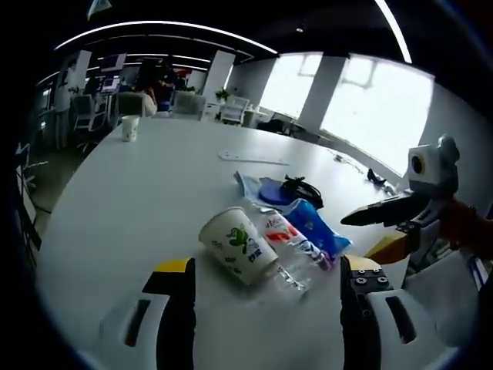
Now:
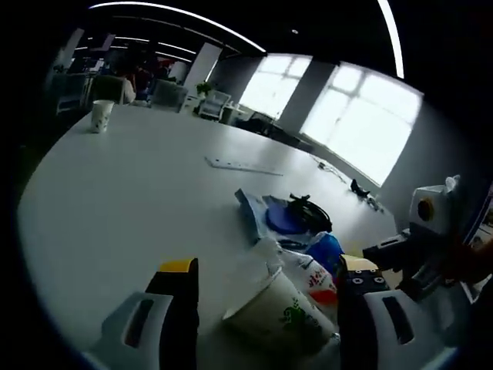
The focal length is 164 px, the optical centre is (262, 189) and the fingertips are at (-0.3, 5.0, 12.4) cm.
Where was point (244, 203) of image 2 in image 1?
[240, 182]
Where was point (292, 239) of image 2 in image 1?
[278, 208]
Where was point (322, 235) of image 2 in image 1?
[298, 201]
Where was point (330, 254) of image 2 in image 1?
[307, 220]
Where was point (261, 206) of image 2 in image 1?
[256, 185]
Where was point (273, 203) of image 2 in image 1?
[268, 183]
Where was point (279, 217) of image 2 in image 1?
[269, 192]
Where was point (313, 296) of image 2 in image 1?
[269, 236]
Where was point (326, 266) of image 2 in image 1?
[302, 230]
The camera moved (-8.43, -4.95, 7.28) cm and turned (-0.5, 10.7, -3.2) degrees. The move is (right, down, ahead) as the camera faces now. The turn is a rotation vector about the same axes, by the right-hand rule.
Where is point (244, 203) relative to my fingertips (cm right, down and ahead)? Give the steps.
Match in image 1: (240, 182)
Lens distortion: small
With the camera's turn undone = (240, 182) rotated by (0.5, -10.7, 3.2) degrees = (208, 178)
Parallax in x = 208 - 244 = -36 px
Pixels from centre = 208 - 262 = -54 px
Depth = (focal length × move right - pixels from centre × move ahead) / parallax = (164 × (-8.43) - (-54) × 7.28) / (-36) = (-1382.52 - (-393.12)) / (-36) = -989.4 / (-36) = 27.5 cm
Right of the camera ≈ -3.1 cm
Down from the camera ≈ 2.2 cm
From the fingertips = (right, down, depth) - fingertips = (-3.1, 2.2, 27.5) - (-0.3, 5.0, 12.4) = (-2.8, -2.8, 15.1) cm
If I closed now, would that point be between the fingertips? no
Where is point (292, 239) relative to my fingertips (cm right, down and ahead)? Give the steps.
Match in image 1: (278, 208)
Lens distortion: small
With the camera's turn undone = (278, 208) rotated by (0.5, -10.7, 3.2) degrees = (246, 207)
Parallax in x = 246 - 292 = -46 px
Pixels from centre = 246 - 262 = -16 px
Depth = (focal length × move right - pixels from centre × move ahead) / parallax = (164 × (-8.43) - (-16) × 7.28) / (-46) = (-1382.52 - (-116.48)) / (-46) = -1266.04 / (-46) = 27.5 cm
Right of the camera ≈ 5.2 cm
Down from the camera ≈ 8.7 cm
From the fingertips = (right, down, depth) - fingertips = (5.2, 8.7, 27.5) - (-0.3, 5.0, 12.4) = (5.5, 3.7, 15.1) cm
If I closed now, would that point be between the fingertips? no
